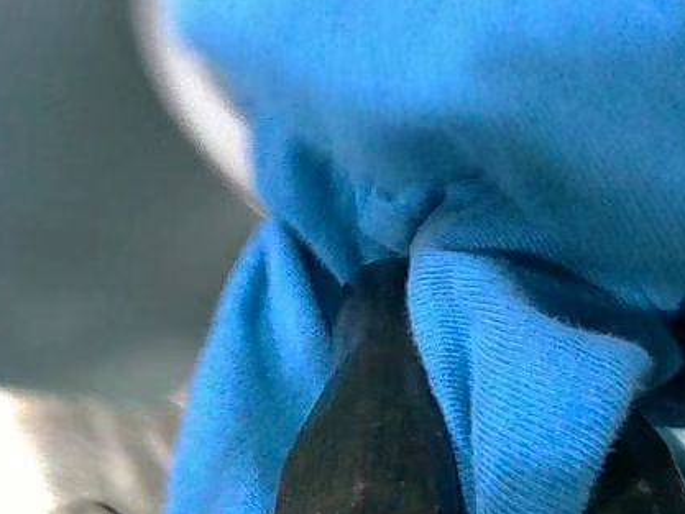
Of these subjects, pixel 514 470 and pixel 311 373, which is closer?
pixel 514 470

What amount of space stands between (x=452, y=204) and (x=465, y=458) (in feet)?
0.094

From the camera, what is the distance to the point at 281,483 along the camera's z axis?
0.063 m

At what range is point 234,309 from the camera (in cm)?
10.7

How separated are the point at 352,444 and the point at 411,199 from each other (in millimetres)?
32

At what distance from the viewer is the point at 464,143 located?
2.54 inches

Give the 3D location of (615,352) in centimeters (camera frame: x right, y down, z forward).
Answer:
(2.4, 0.9, 5.7)

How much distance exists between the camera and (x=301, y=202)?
99 millimetres

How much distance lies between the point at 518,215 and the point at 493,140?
0.033ft

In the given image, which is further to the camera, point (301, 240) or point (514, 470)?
point (301, 240)

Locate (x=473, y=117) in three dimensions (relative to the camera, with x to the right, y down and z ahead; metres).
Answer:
(0.012, -0.013, 0.061)

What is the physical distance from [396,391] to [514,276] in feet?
0.055

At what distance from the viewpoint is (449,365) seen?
0.209 ft

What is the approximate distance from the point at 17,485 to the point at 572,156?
1016mm

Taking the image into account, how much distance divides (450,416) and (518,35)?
0.036 m

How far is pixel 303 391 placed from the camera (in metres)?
0.097

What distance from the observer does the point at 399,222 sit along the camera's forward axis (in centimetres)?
8.6

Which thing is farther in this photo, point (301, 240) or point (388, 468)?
point (301, 240)

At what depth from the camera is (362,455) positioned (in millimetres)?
59

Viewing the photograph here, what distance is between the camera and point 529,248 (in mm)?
68

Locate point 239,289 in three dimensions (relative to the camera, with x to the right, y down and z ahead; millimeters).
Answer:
(-17, 5, 109)
